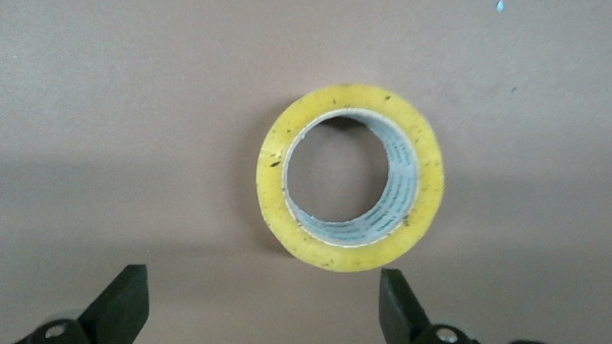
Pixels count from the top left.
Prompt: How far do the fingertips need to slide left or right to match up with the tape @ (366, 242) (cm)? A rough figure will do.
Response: right: 5 centimetres

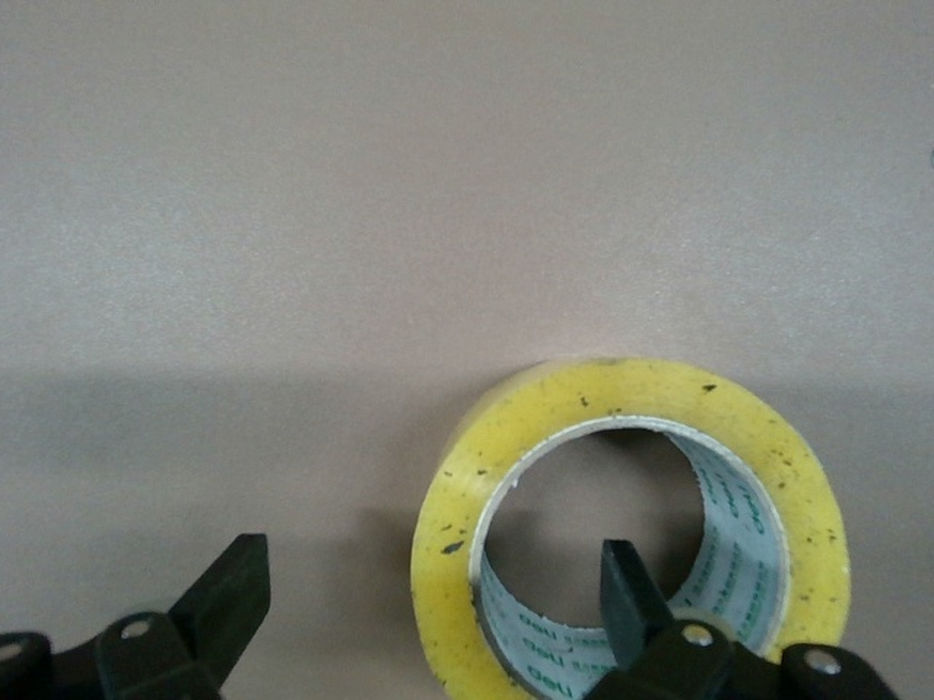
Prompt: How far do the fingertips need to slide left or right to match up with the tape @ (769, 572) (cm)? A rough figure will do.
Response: right: 9 centimetres

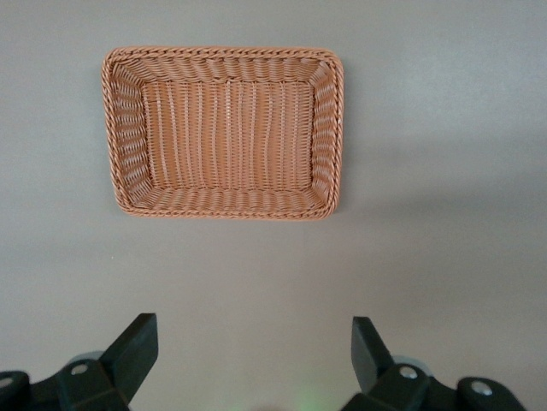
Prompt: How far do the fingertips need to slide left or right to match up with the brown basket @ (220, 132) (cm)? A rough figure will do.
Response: left: 8 centimetres

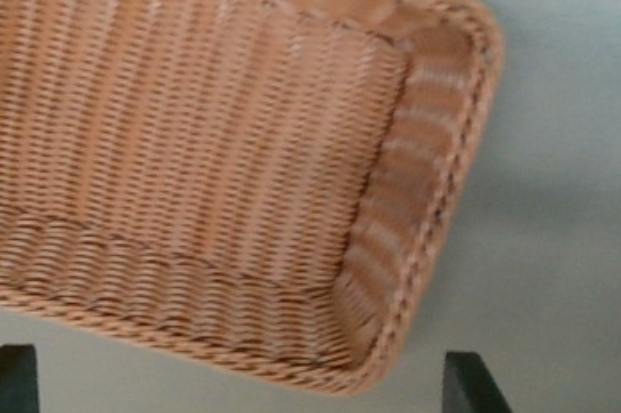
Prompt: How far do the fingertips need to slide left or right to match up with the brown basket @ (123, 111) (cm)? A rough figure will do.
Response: left: 9 centimetres

